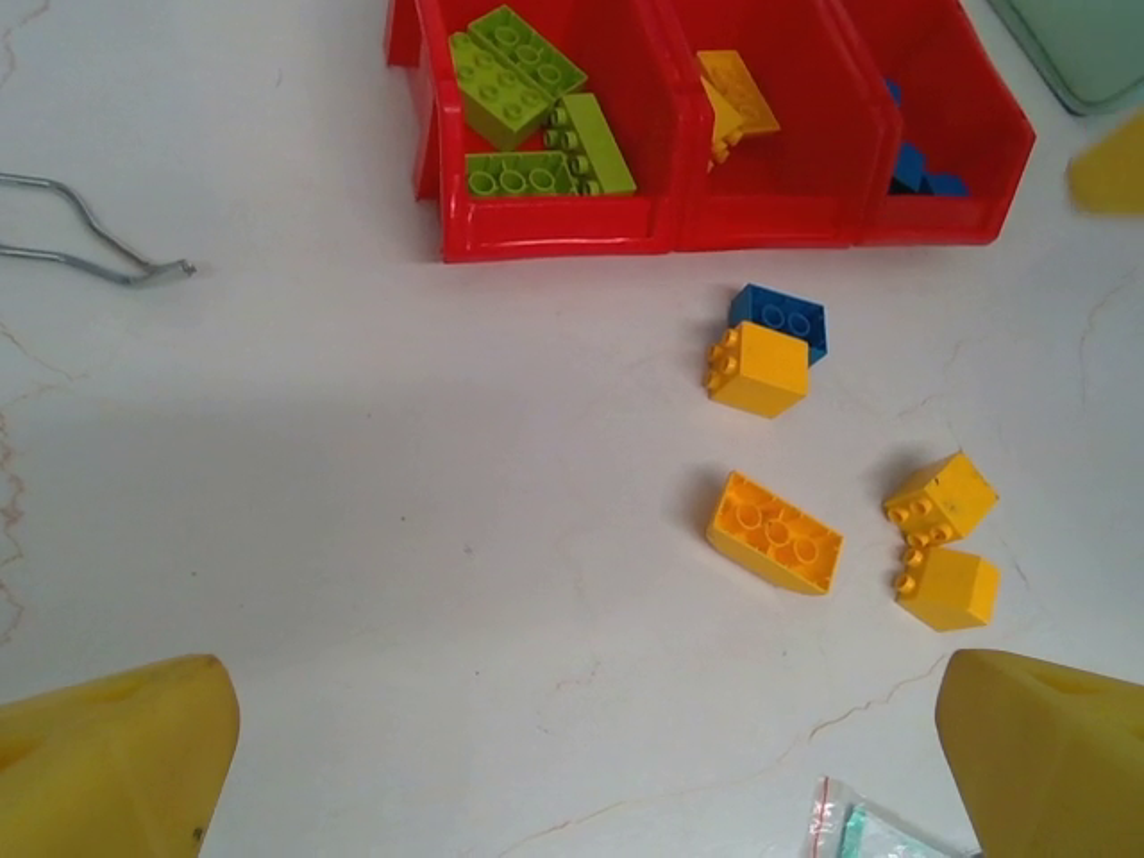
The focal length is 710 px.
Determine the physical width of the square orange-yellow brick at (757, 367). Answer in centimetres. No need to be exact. 5 centimetres
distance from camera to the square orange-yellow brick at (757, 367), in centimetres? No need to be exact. 35 centimetres
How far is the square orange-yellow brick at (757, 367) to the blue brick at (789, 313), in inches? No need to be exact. 2 inches
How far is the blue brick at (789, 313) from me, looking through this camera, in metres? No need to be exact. 0.38 metres
